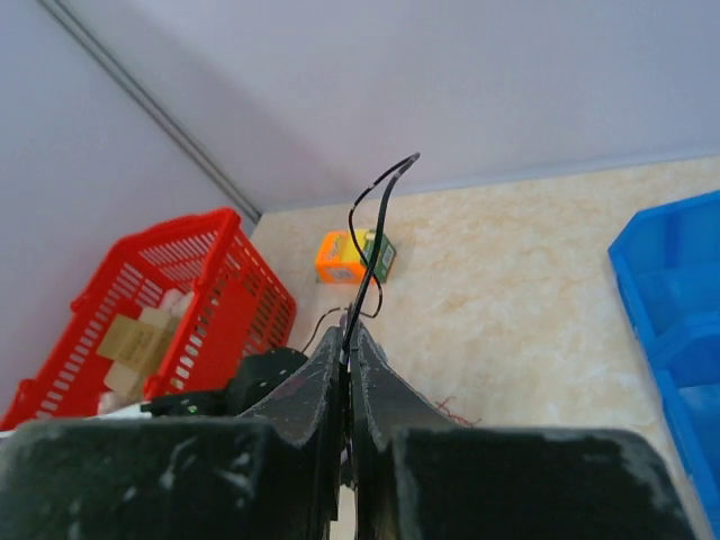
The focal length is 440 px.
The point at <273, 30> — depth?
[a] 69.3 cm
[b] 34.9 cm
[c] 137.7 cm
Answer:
[a]
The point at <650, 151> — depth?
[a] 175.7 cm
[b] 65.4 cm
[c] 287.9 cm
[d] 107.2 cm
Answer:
[b]
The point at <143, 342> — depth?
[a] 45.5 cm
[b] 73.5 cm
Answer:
[b]
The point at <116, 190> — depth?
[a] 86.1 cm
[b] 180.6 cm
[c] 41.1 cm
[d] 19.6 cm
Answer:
[a]
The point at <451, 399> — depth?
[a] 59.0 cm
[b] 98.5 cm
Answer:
[a]
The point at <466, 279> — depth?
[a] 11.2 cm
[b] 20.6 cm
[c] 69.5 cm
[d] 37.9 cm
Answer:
[c]
